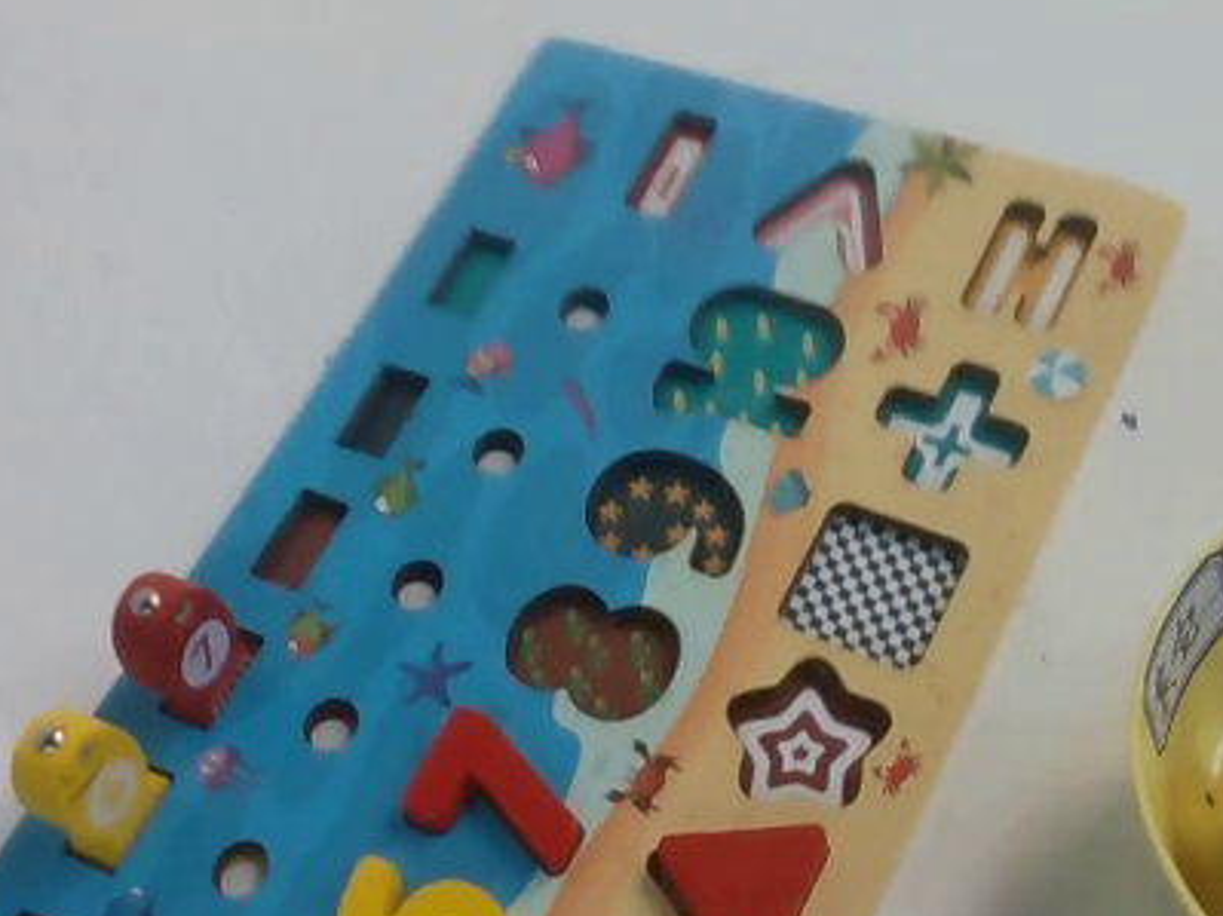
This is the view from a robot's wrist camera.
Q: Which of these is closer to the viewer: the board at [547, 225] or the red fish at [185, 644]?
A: the red fish
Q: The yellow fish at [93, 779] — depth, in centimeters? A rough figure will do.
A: 38 centimeters
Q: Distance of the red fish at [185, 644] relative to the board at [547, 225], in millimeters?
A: 152 millimeters
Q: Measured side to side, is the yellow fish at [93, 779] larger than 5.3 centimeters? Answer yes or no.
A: no
